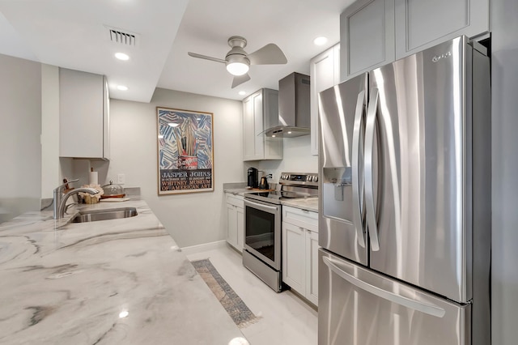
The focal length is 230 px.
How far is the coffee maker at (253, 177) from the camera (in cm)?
370.3
